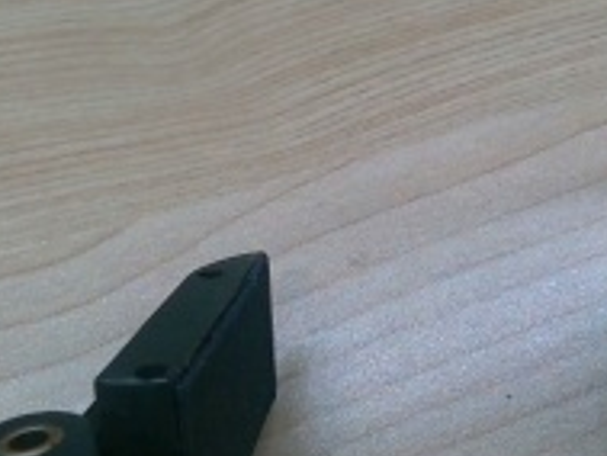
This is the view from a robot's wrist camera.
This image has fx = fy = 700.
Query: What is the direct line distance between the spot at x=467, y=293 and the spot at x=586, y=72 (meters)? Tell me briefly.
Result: The distance separating the spot at x=467, y=293 and the spot at x=586, y=72 is roughly 0.057 m.
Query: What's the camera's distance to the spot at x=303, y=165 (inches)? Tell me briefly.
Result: The spot at x=303, y=165 lies at roughly 5.3 in from the camera.
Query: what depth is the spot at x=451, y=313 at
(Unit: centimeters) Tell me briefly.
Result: The spot at x=451, y=313 lies at roughly 11.4 cm from the camera.
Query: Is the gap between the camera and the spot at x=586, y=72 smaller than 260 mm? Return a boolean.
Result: true
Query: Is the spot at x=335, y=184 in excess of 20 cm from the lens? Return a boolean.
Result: false
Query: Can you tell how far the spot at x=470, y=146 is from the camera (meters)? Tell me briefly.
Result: From where the picture was taken, the spot at x=470, y=146 is about 0.132 m away.
